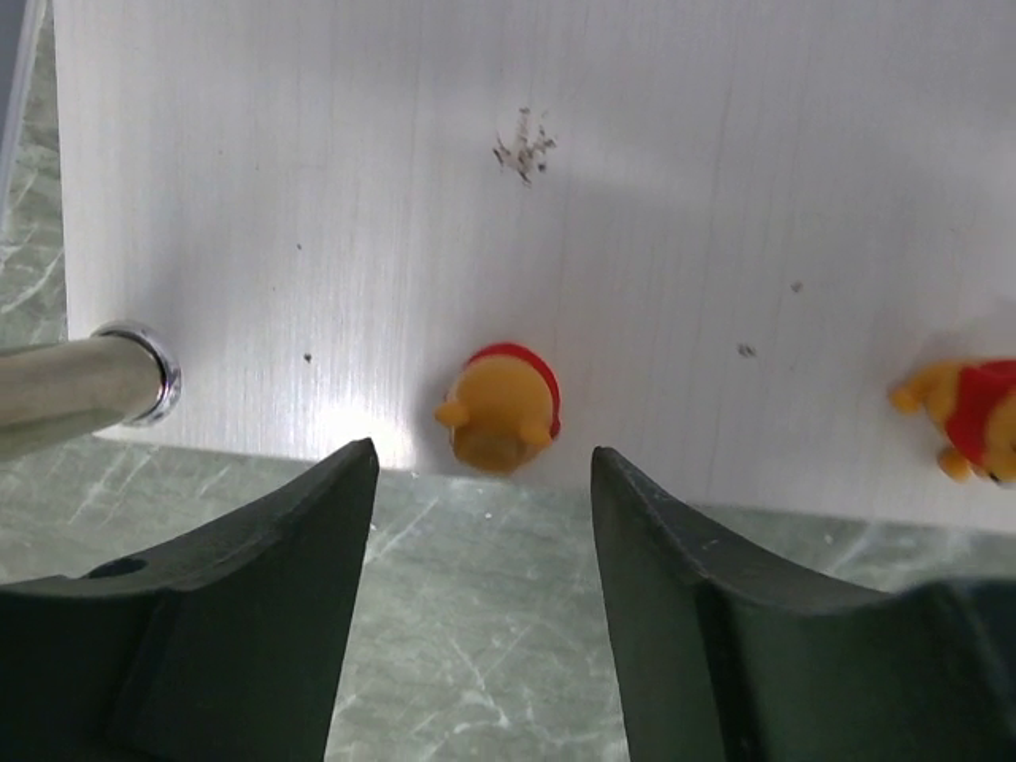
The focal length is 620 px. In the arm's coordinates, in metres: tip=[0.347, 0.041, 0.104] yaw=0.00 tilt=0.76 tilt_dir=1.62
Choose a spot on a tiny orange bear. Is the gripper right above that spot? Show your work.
Tiny orange bear: at (969, 396)
Where the gripper would land: (481, 458)
Gap right in the image ≈ 0.113 m
Gap up in the image ≈ 0.017 m
Image right, in the arm's axes = (cos(yaw), sin(yaw)) = (cos(0.00), sin(0.00)) = (1.000, 0.000)
Image up, in the arm's axes = (-sin(yaw), cos(yaw)) = (0.000, 1.000)
Move = gap right * image right + gap up * image up = 0.113 * (1.000, 0.000) + 0.017 * (0.000, 1.000) = (0.113, 0.017) m
Goal = tip + move = (0.347, 0.041) + (0.113, 0.017) = (0.460, 0.058) m
Length of the move = sqrt(0.113^2 + 0.017^2) = 0.114 m
Lined up (within 0.02 m)? 0.114 >= 0.02, so no
